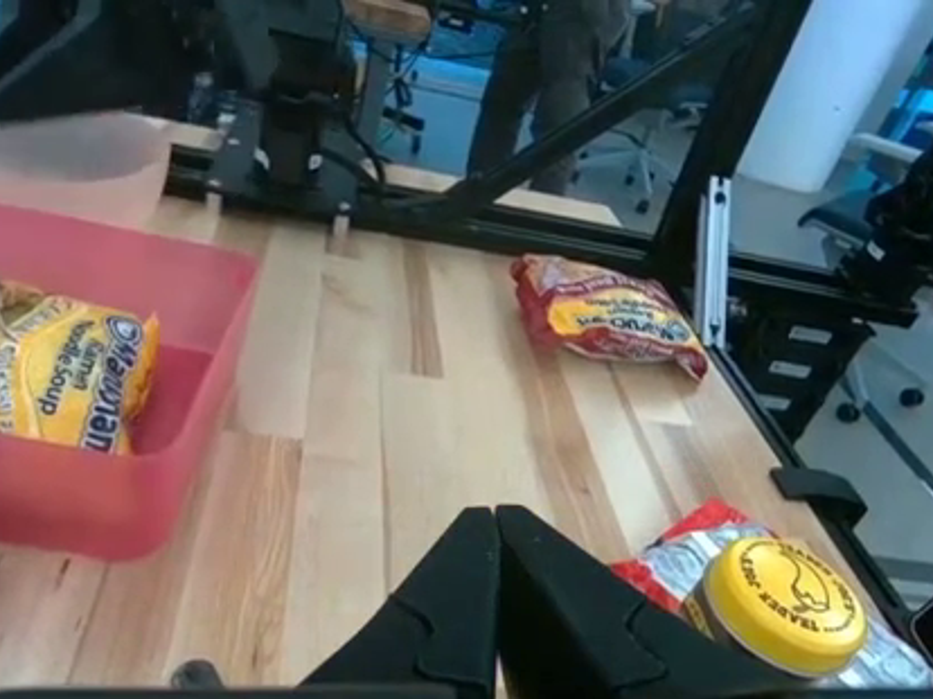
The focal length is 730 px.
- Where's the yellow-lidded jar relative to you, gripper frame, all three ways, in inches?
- Go 4 inches right, 3 inches down and 4 inches forward.
